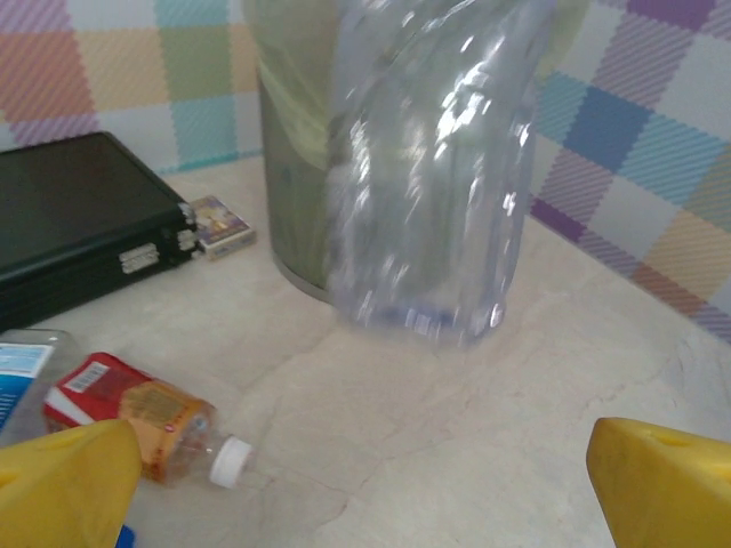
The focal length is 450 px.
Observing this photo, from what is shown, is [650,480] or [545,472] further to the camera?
[545,472]

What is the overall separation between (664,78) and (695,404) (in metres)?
0.37

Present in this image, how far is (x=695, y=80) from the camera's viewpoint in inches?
19.74

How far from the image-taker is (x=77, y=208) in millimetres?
410

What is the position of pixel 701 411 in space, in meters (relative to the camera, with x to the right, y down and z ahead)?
(0.320, 0.127, 0.414)

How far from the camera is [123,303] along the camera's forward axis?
418 millimetres

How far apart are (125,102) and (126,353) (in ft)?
1.09

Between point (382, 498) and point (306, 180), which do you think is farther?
point (306, 180)

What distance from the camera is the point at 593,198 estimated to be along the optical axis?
634mm

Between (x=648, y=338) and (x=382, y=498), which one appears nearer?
(x=382, y=498)

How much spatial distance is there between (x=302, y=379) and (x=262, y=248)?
0.18m

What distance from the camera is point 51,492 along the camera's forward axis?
2.69 inches

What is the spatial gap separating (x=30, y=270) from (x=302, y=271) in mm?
224

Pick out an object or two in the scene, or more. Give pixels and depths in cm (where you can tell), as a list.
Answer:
- pale-green bin [295,172]: 36.9 cm
- small card [217,223]: 49.6 cm
- clear bottle [434,172]

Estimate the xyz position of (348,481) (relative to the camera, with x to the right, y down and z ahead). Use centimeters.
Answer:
(-0.7, 14.9, 32.4)

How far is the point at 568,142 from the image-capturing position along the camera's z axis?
63.7cm

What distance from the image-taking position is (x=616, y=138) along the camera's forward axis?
586 mm

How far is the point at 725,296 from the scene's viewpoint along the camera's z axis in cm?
54.2
